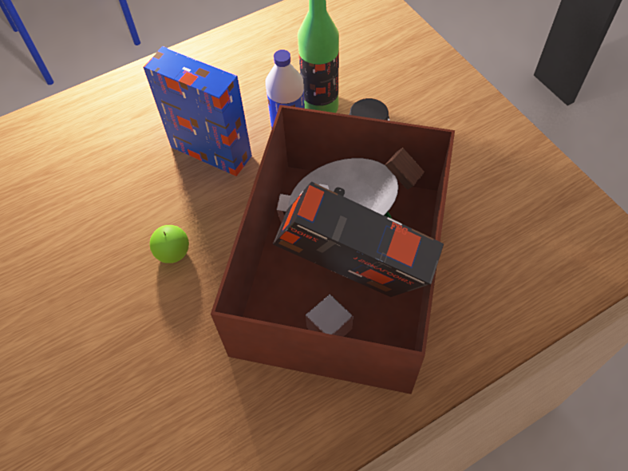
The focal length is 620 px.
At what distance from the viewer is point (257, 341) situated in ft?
3.012

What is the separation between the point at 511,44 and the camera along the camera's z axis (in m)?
2.481

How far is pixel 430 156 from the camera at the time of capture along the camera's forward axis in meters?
1.087

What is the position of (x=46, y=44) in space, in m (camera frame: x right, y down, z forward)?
(-1.105, -0.790, 2.559)

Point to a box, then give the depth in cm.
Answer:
(357, 242), 81.6 cm

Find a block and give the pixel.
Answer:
[404, 168]

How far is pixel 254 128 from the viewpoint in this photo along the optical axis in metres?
1.263

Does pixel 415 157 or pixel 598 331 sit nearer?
pixel 598 331

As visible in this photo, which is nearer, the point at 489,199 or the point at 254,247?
the point at 254,247

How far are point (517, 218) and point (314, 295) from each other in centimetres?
40.2

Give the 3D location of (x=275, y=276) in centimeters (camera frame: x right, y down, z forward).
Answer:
(-6.7, 7.2, 108.2)

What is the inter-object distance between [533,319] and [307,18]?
647mm

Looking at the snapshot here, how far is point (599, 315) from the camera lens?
2.952ft

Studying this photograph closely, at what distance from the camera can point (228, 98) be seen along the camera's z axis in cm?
104.7

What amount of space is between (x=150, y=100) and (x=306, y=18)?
1.345ft

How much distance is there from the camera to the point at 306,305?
41.40 inches

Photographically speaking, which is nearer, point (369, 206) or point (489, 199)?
point (369, 206)

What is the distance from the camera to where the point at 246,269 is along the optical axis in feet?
3.313

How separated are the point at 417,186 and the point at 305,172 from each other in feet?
0.712
